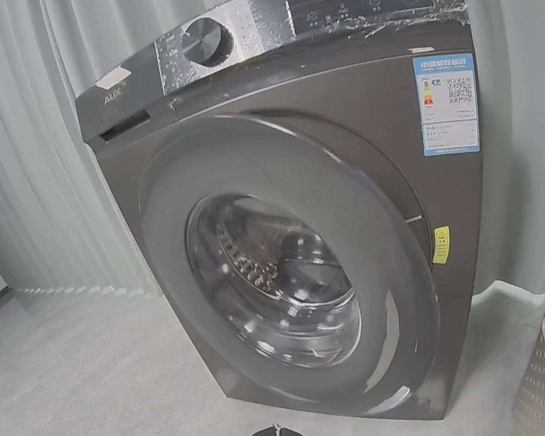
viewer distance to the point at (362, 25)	27.8 centimeters
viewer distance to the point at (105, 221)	135.5 centimeters
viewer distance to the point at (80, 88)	105.5 centimeters
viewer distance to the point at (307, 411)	62.6 centimeters
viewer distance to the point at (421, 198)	34.1 centimeters
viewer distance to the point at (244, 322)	53.8 centimeters
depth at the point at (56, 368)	108.3 centimeters
